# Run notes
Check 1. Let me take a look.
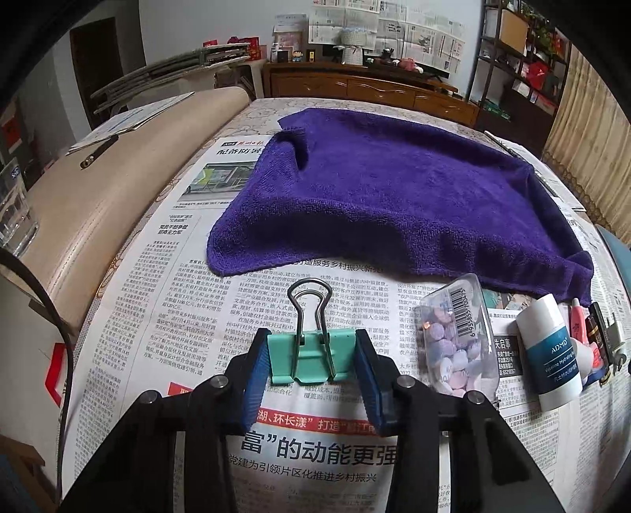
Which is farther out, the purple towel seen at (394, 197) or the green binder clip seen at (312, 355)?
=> The purple towel
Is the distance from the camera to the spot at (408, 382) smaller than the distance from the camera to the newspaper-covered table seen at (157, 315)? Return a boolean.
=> True
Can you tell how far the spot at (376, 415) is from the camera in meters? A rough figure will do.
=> 0.07 metres
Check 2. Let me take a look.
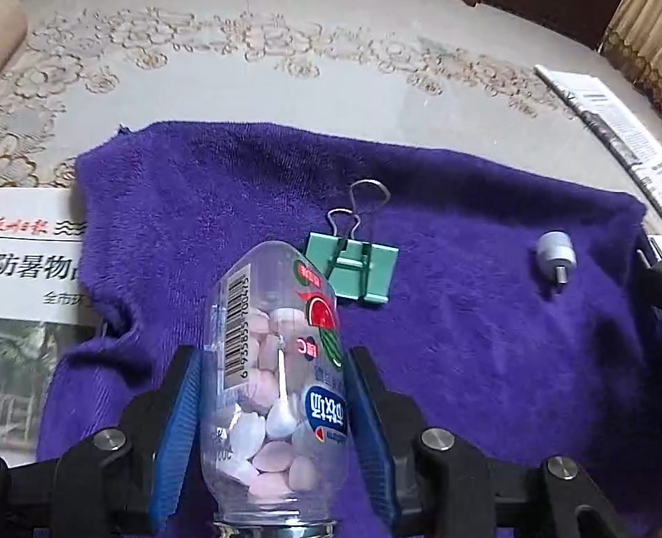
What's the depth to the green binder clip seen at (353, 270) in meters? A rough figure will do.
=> 0.19 metres
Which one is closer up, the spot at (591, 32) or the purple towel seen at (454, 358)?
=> The purple towel seen at (454, 358)
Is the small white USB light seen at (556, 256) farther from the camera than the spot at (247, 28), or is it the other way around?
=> The spot at (247, 28)
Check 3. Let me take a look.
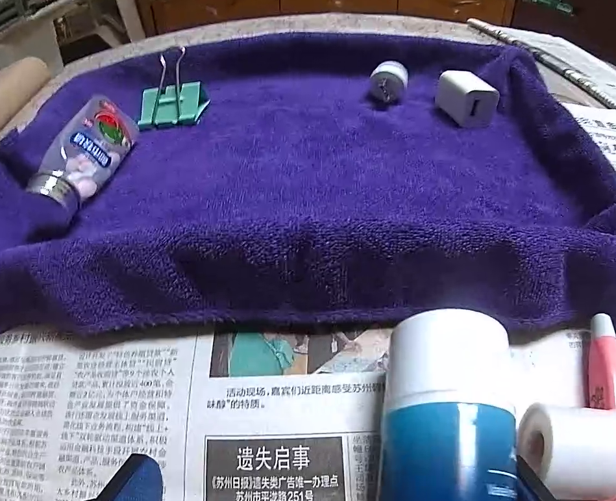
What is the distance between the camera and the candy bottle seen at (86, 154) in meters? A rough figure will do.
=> 0.18 metres
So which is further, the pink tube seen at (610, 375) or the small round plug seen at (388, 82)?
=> The small round plug
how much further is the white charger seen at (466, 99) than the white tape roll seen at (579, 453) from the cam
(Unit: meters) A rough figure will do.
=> 0.13 metres
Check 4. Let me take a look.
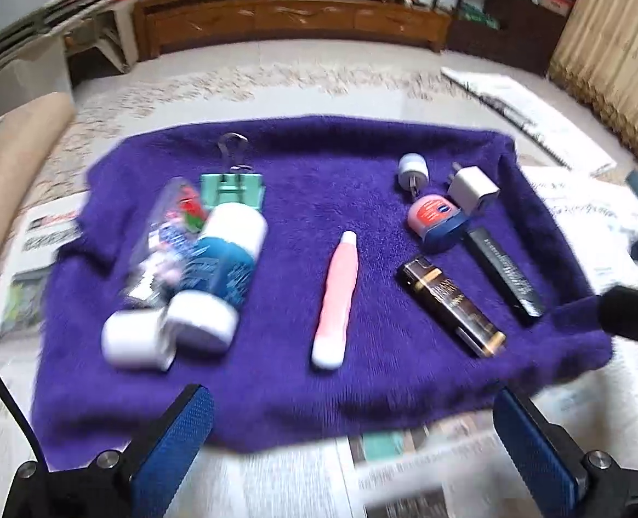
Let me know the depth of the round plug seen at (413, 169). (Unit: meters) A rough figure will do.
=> 0.23 metres
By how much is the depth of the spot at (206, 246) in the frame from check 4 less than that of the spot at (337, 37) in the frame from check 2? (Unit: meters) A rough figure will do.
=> 0.18 metres
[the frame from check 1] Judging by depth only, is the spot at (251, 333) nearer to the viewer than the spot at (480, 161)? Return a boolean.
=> True
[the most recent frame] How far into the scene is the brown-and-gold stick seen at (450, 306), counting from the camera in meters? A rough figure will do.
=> 0.18 metres
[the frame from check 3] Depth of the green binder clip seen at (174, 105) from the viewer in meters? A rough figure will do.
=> 0.23 metres
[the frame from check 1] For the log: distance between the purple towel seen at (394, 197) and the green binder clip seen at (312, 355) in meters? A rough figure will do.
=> 0.15 metres
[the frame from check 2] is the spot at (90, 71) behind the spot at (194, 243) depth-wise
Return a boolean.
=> True
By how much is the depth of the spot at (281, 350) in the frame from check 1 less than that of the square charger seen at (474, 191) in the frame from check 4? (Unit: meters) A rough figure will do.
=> 0.12 metres
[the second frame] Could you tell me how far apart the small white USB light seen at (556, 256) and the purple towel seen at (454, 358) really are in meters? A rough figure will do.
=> 0.09 metres
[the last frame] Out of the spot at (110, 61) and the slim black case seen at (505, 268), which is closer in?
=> The slim black case seen at (505, 268)
